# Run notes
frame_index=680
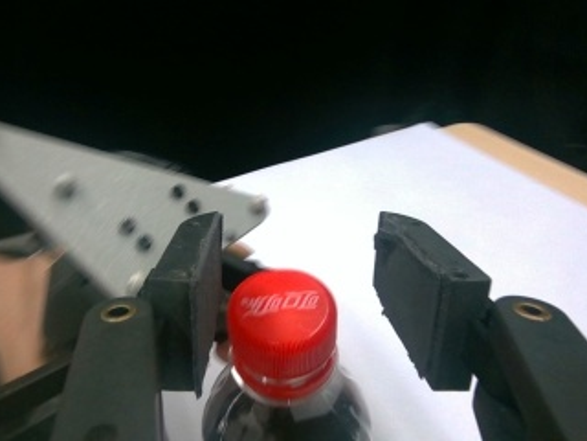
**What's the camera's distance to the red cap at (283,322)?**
3.4 in.

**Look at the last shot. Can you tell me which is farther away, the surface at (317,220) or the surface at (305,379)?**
The surface at (317,220).

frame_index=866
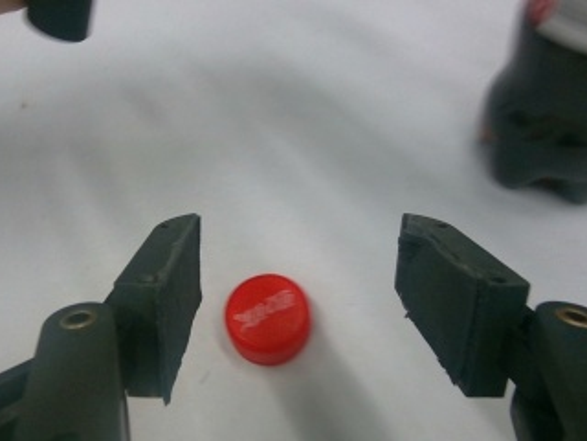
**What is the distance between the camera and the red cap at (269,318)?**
5.2 in.

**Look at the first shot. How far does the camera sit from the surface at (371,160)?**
22.3 in.

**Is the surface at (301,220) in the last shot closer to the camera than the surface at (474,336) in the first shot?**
Nope.

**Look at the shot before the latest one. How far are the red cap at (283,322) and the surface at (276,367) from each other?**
0.4 in.

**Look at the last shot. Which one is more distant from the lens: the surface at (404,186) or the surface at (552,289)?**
The surface at (404,186).

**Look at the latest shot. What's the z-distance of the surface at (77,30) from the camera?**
6.2 in.

